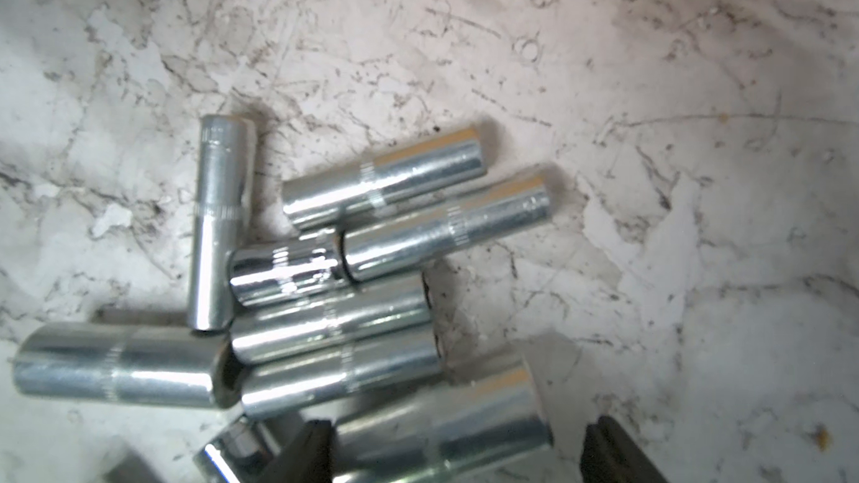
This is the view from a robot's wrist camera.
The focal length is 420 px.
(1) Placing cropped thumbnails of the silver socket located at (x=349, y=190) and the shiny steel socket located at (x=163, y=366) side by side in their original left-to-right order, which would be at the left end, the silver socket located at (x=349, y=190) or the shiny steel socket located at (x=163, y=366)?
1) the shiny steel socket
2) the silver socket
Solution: 1
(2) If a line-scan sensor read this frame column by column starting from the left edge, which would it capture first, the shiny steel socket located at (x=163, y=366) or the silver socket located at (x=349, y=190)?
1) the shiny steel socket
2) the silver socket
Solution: 1
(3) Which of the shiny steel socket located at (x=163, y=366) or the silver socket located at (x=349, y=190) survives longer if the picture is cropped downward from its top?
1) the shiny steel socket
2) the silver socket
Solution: 1
